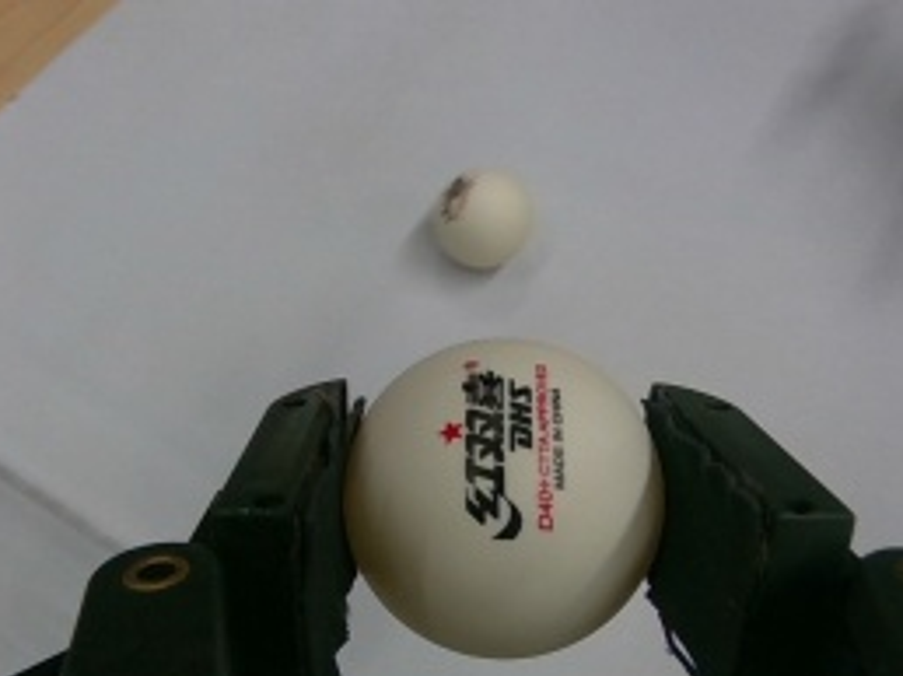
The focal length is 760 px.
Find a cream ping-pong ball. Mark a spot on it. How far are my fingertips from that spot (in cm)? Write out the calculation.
Where the fingertips would meet: pixel (491, 471), depth ≈ 11.4 cm
Cream ping-pong ball: pixel (502, 474), depth ≈ 7.3 cm
Forward = object depth − fingertip depth = 7.3 − 11.4 = -4.1 cm
Right of the fingertips ≈ -0.2 cm
Down from the fingertips ≈ -0.2 cm
Distance = √(forward² + right² + down²) = √((-4.1)² + (-0.2)² + (-0.2)²) = 4.1 cm
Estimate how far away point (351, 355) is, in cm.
30.9
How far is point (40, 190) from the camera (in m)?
0.333
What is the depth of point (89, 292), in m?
0.315
